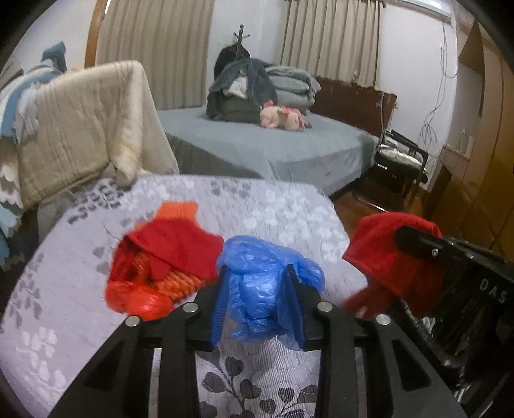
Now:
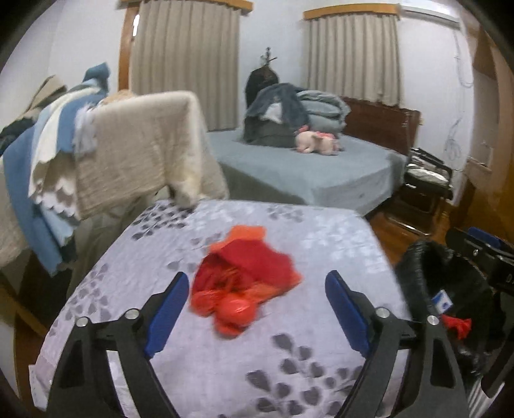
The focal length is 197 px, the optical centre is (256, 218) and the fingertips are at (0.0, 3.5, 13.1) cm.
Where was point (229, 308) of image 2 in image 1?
[135, 304]
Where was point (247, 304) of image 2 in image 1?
[157, 299]
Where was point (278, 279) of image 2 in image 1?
[202, 268]
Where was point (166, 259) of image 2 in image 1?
[93, 244]
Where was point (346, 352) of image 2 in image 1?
[287, 367]
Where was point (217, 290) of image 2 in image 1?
[128, 282]
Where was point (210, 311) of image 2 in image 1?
[123, 306]
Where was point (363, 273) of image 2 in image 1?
[320, 260]
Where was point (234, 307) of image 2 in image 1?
[141, 304]
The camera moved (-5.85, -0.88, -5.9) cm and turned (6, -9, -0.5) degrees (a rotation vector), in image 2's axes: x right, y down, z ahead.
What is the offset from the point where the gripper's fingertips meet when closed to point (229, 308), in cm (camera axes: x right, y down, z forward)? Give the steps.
In image 1: (135, 304)
Lens distortion: too large to triangulate
Depth ≈ 21.0 cm
Right of the camera ≈ -3.2 cm
Down from the camera ≈ 10.4 cm
Offset = (right, down, depth) - fingertips = (-3.2, 10.4, 21.0) - (0.0, 3.5, 13.1) = (-3.2, 6.9, 7.9) cm
Between the fingers? no
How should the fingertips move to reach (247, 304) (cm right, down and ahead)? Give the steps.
In image 1: (157, 299)
Lens distortion: too large to triangulate
Depth ≈ 21.8 cm
Right of the camera ≈ -1.1 cm
Down from the camera ≈ 10.1 cm
Offset = (right, down, depth) - fingertips = (-1.1, 10.1, 21.8) - (0.0, 3.5, 13.1) = (-1.1, 6.6, 8.7) cm
Between the fingers? no
